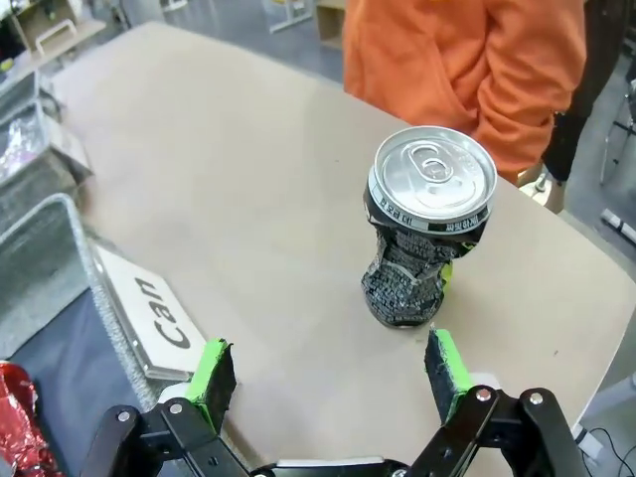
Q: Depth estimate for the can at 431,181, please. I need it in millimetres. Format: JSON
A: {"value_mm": 150}
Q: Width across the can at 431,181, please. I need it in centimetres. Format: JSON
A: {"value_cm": 5.2}
